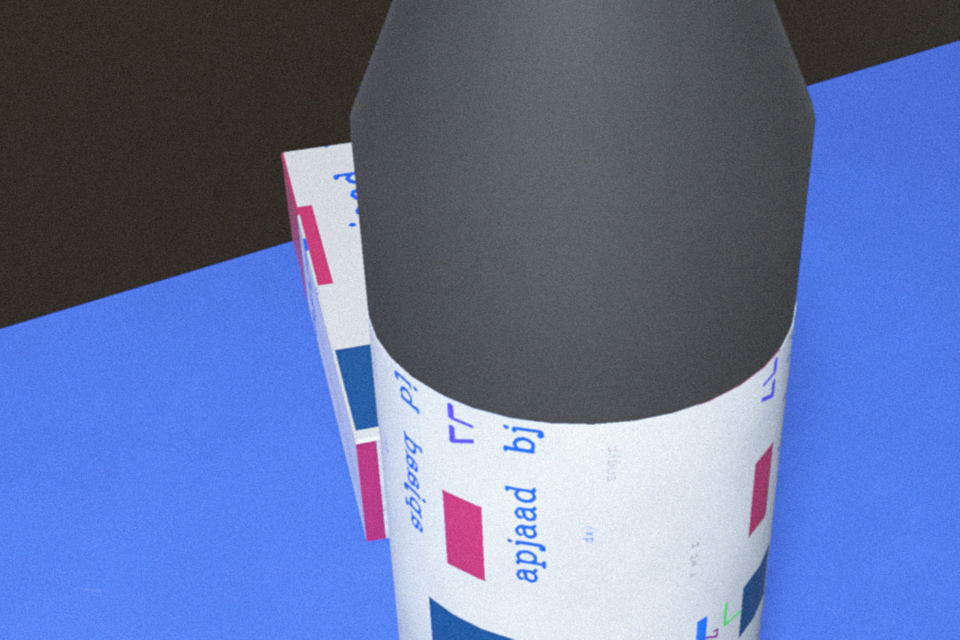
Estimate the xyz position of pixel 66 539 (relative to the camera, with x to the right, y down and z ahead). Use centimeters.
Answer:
(-12.1, 6.4, 43.3)

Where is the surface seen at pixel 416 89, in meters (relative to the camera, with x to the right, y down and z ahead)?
(-0.009, -0.034, 0.220)

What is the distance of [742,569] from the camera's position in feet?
0.886

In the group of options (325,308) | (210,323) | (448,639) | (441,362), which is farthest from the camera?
(210,323)

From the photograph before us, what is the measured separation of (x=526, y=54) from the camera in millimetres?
208

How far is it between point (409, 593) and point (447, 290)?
0.081 meters

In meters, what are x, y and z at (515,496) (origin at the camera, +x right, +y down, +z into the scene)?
(0.006, 0.029, 0.245)

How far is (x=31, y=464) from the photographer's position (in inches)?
18.13

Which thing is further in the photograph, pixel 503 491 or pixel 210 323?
pixel 210 323

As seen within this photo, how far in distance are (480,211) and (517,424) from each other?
3.9 cm

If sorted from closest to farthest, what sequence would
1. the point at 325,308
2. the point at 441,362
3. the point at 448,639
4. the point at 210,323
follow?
the point at 441,362, the point at 448,639, the point at 325,308, the point at 210,323

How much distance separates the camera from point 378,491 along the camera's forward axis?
0.416m

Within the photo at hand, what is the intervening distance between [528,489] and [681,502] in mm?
26

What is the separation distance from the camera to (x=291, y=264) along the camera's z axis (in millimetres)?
547

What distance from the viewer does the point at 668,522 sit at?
0.249m

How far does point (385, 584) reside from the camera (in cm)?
41.3

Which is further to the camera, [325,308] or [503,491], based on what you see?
[325,308]

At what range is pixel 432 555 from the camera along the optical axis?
267mm

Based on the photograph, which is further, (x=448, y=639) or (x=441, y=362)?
(x=448, y=639)

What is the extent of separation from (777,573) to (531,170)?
0.232 meters

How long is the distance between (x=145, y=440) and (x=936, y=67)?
0.394 m

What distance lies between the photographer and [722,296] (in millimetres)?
226

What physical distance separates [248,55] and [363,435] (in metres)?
1.933
